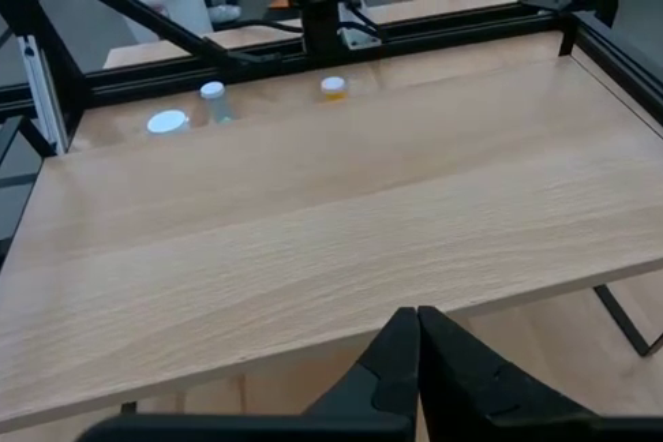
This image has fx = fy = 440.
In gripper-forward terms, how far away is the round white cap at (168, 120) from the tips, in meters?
approximately 0.359 meters
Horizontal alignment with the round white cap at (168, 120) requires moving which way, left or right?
left
